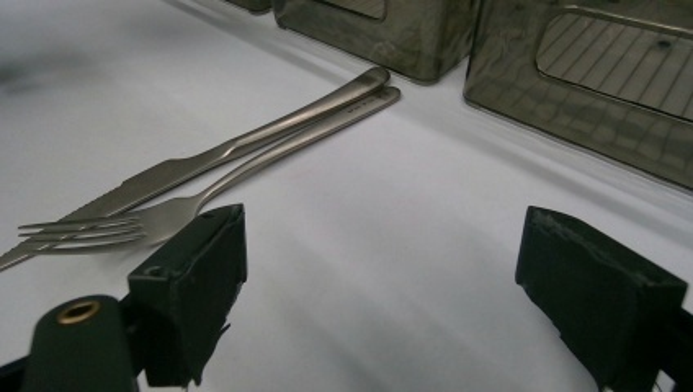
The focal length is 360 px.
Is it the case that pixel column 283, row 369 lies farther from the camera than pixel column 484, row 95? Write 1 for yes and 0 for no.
0
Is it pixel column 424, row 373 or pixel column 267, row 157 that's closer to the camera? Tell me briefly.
pixel column 424, row 373
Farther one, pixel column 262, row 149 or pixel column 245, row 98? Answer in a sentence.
Pixel column 245, row 98 is farther.
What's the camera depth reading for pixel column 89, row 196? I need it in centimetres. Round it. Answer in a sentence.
It's 18 centimeters away.
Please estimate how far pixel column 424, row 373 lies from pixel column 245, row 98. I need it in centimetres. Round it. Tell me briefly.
Looks like 18 centimeters.
